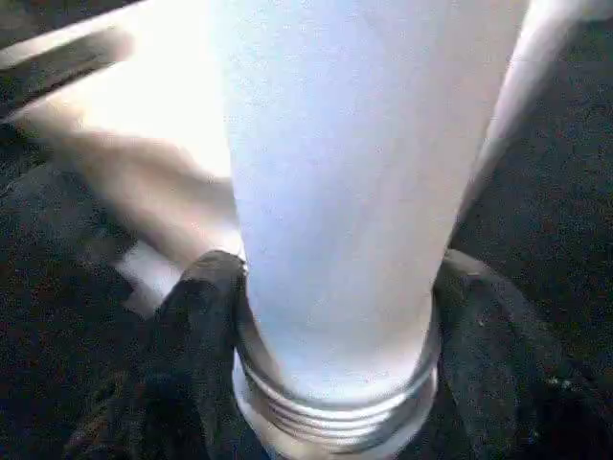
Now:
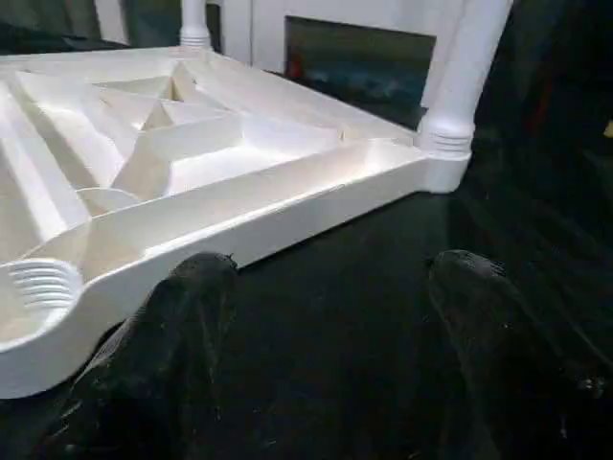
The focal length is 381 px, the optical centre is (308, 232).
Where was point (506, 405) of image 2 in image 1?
on the gripper
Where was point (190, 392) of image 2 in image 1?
on the gripper
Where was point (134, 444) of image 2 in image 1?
on the gripper
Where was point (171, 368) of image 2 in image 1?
on the gripper
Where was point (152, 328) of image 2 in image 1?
on the gripper
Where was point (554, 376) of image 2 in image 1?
on the gripper
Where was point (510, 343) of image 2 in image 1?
on the gripper
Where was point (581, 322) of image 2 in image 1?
out of view
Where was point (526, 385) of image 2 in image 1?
on the gripper
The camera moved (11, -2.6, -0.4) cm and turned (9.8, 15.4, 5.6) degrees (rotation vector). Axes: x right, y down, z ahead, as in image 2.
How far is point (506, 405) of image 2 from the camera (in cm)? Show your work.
Match in image 1: it moves with the camera, so can't triangulate
Estimated depth ≈ 7.9 cm
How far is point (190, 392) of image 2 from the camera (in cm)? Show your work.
Match in image 1: it moves with the camera, so can't triangulate
Estimated depth ≈ 7.2 cm
